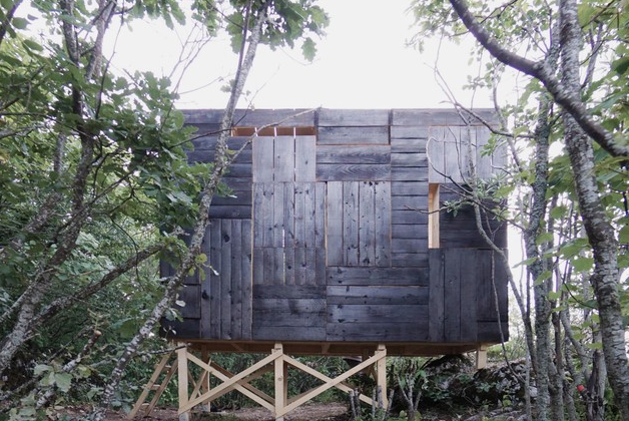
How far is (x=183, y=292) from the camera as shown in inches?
238

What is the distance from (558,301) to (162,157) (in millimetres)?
2548

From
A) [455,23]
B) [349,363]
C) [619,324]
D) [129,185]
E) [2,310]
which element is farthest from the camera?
[349,363]

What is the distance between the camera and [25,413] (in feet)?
6.75

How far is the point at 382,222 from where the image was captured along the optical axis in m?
5.82

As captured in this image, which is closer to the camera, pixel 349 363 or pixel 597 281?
pixel 597 281

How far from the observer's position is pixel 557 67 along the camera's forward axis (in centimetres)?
259

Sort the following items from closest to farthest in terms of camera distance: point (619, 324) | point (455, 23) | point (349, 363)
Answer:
point (619, 324) < point (455, 23) < point (349, 363)

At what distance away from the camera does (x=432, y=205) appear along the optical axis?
248 inches

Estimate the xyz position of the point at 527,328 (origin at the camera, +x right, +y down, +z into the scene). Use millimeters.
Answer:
(1335, 738, 2593)

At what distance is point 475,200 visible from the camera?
349cm

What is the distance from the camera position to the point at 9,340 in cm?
237

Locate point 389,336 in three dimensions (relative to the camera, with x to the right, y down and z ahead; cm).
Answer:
(103, 172, 576)

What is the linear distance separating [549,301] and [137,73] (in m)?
2.64

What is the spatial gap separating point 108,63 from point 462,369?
283 inches

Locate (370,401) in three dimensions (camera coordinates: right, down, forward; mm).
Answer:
(796, 2720, 5990)

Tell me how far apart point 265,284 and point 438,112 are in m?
3.41

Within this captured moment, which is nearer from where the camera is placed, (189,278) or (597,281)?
(597,281)

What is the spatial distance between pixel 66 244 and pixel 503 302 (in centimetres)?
519

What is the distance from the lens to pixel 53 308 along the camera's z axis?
99.9 inches

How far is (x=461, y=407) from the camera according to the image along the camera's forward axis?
260 inches

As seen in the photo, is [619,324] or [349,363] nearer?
[619,324]

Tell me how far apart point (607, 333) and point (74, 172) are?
10.7 feet
